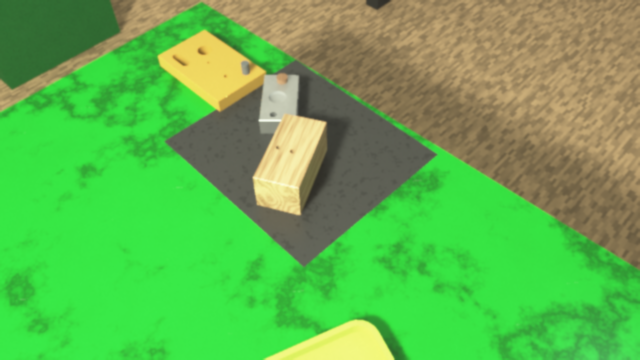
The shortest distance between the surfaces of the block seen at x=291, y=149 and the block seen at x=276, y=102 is 1.7 centimeters.
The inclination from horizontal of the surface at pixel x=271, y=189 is 90°.
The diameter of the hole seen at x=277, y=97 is 2.8 centimeters.
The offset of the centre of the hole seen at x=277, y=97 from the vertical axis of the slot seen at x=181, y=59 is 19.7 centimeters.
